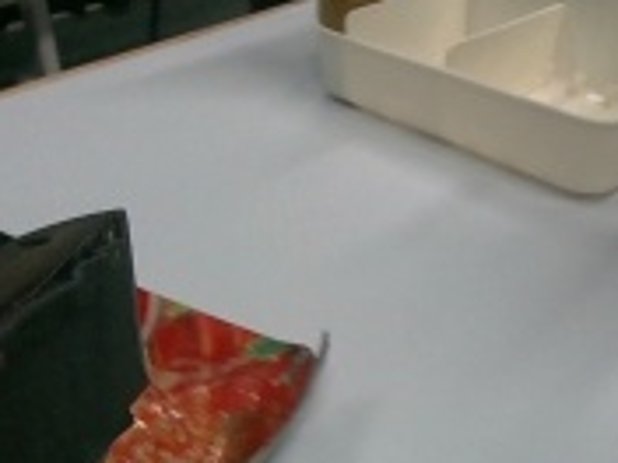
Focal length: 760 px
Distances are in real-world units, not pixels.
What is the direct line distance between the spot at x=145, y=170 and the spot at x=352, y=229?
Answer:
128 mm
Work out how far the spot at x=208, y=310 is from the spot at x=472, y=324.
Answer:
113 mm
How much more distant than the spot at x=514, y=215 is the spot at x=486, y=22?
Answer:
142 mm
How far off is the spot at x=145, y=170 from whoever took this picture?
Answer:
441 mm
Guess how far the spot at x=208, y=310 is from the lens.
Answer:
339 mm
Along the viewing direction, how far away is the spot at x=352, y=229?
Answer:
386 mm
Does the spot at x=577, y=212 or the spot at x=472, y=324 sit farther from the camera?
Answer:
the spot at x=577, y=212
